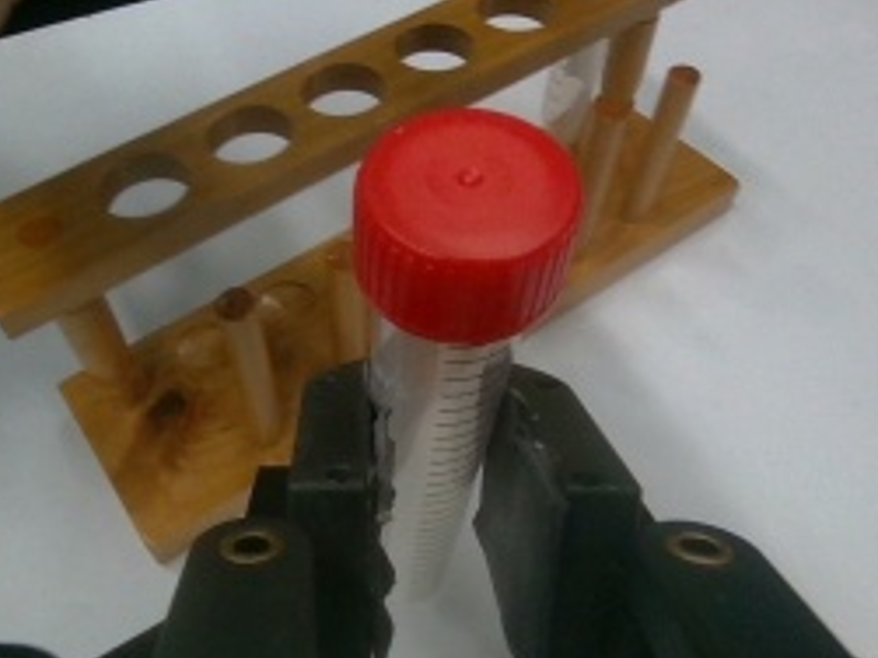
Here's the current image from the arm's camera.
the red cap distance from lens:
6.5 cm.
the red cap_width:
1.8 cm.
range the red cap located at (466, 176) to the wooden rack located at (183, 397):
18.1 cm.
